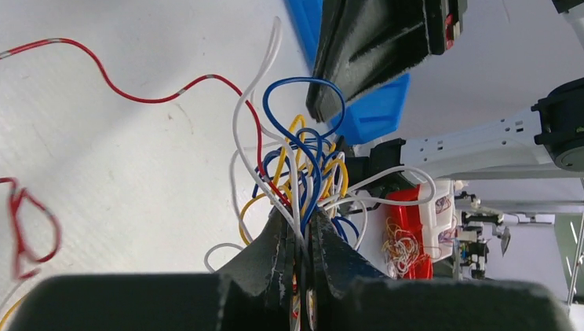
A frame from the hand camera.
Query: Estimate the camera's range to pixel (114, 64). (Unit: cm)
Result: Maybe 27.8 cm.
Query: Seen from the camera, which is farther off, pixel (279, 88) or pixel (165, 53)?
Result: I think pixel (279, 88).
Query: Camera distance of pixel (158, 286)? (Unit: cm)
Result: Its depth is about 3.1 cm.
